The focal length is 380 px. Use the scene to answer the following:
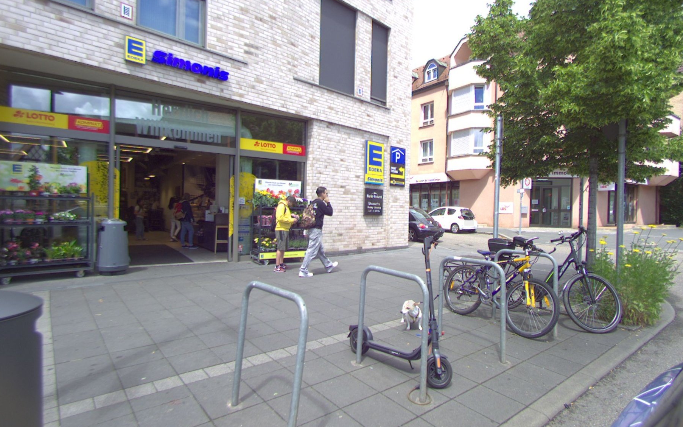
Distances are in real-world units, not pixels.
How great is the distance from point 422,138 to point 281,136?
62.4ft

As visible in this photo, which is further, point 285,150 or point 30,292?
point 285,150

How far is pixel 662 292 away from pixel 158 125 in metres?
10.4

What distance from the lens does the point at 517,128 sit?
6918mm

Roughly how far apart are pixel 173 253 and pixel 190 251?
0.71 metres

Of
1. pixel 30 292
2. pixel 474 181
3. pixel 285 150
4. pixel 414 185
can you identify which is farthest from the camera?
pixel 414 185

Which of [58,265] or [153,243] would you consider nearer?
[58,265]

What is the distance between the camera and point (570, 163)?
7.26 metres

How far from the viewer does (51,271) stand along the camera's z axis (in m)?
6.62

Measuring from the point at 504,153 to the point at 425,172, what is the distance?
21814mm

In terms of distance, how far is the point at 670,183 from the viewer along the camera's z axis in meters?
27.0

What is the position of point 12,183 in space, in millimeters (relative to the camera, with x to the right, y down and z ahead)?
(-5725, -511, 6583)

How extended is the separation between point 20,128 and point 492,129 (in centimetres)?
854

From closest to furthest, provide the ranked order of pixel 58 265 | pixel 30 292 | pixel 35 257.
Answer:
pixel 30 292 → pixel 35 257 → pixel 58 265

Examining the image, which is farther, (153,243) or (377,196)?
(153,243)

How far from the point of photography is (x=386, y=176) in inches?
478

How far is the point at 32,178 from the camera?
21.2ft

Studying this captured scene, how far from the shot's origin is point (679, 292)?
22.5ft

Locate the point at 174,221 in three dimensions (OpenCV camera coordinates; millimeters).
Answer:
(-5145, 226, 11612)

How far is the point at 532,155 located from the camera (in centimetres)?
670

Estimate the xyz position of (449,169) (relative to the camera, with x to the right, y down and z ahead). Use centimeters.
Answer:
(731, -289, 2528)

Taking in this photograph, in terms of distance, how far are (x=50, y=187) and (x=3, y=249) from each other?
1217mm

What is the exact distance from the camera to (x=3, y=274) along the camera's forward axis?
20.2 feet
